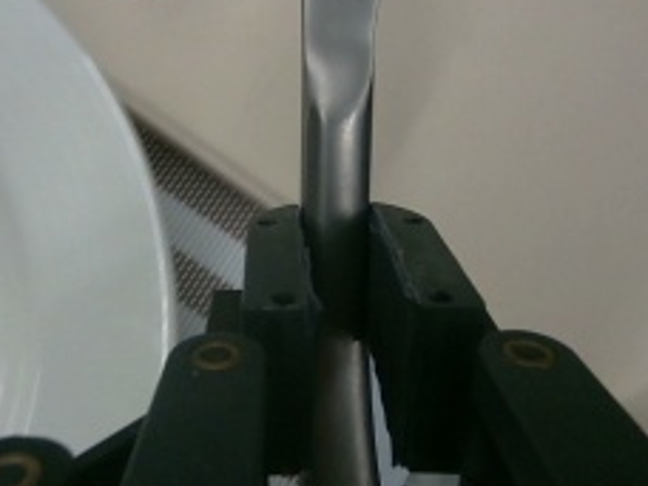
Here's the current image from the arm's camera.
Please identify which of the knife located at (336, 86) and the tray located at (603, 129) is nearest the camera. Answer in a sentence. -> From the camera's viewpoint, the closer of the knife located at (336, 86) and the tray located at (603, 129) is the knife.
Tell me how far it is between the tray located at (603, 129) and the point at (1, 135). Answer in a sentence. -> The distance from the tray located at (603, 129) to the point at (1, 135) is 7.1 inches.
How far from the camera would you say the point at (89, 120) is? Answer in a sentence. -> Seen from the camera, the point at (89, 120) lies at a depth of 5.3 inches.
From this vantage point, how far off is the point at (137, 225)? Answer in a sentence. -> Measured from the camera, the point at (137, 225) is 5.2 inches away.
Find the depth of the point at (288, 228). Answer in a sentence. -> The point at (288, 228) has a depth from the camera of 3.5 inches.
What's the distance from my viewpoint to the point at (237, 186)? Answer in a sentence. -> The distance from the camera to the point at (237, 186) is 6.6 inches.
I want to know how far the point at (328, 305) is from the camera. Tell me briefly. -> The point at (328, 305) sits 3.7 inches from the camera.
